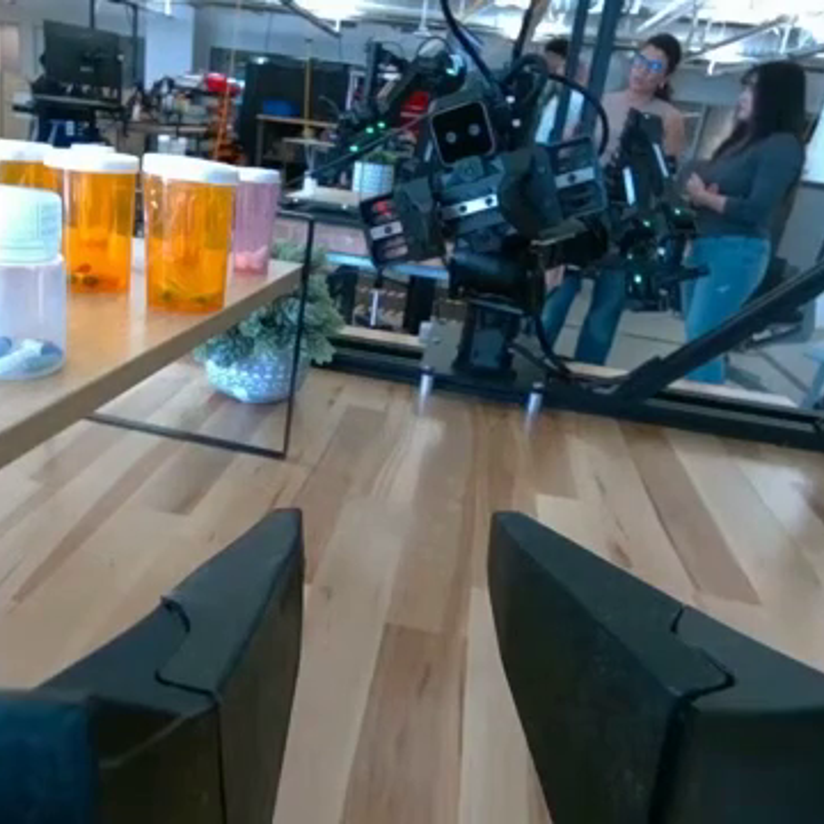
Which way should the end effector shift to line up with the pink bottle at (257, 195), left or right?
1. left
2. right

1

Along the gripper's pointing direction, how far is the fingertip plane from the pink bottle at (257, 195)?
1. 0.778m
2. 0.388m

2

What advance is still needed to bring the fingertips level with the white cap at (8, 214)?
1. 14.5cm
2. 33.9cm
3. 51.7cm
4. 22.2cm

1

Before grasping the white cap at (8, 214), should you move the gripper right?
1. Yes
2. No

2

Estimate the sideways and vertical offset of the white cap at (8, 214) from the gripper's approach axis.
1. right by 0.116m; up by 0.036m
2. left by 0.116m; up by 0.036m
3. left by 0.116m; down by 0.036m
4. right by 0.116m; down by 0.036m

2

